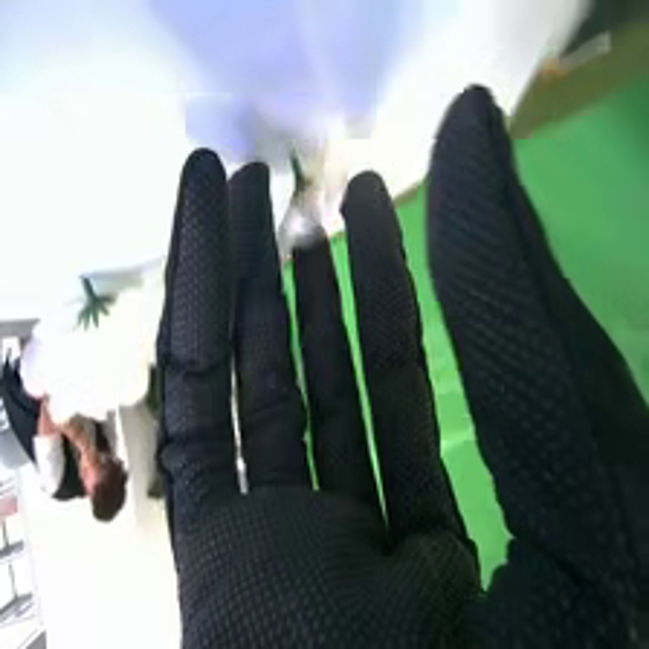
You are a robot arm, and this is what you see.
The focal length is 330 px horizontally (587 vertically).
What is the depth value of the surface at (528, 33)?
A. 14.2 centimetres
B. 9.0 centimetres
A.

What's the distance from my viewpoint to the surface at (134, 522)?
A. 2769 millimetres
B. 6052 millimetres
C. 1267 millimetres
A.

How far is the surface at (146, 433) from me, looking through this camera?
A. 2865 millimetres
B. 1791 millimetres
A.

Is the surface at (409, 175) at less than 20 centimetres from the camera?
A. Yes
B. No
B.

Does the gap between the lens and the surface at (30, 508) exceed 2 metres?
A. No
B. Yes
B.

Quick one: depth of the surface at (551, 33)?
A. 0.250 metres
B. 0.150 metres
B.

